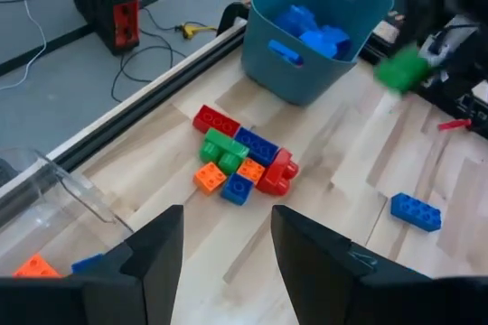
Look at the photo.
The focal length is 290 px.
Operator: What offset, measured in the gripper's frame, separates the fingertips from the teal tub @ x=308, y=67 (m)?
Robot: right 0.144 meters, up 0.045 meters, forward 0.353 meters
